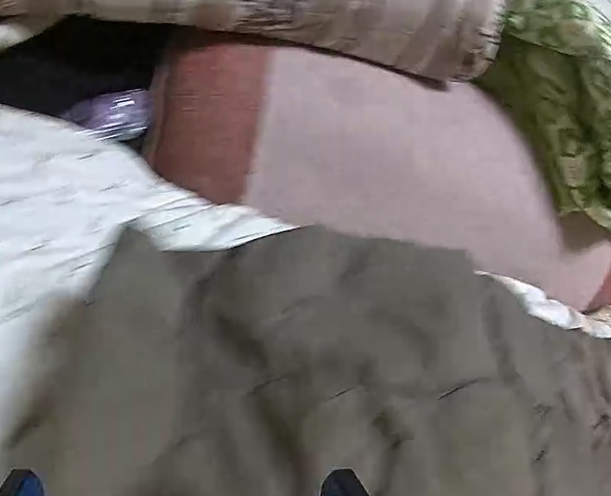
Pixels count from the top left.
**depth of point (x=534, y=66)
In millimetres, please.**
624 millimetres

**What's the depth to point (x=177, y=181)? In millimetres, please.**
519 millimetres

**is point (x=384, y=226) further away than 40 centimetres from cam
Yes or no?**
yes

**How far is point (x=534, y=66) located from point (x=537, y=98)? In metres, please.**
0.047 metres

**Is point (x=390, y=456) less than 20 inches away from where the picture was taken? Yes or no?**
yes

